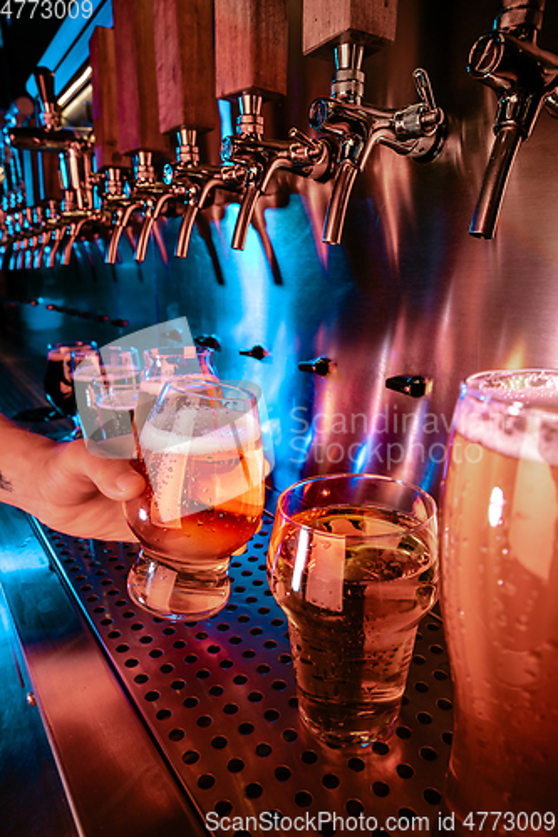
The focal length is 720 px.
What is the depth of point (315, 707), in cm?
38.6
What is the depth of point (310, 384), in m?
0.708
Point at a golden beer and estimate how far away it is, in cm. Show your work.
Pixel: (195, 498)
Edge pixels: (175, 616), (213, 382)
Span in pixels = sqrt((213 - 175)^2 + (616 - 382)^2) = 237 px
Real span ≈ 13.9 cm
Depth = focal length * real span / span in pixels = 720 * 13.9 / 237 = 42.2 cm
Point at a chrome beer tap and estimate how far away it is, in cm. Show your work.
Pixel: (371, 129)
Edge pixels: (324, 240), (418, 69)
Span in pixels = sqrt((418 - 324)^2 + (240 - 69)^2) = 195 px
Real span ≈ 13.7 cm
Depth = focal length * real span / span in pixels = 720 * 13.7 / 195 = 50.6 cm
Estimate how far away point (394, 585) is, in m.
0.355
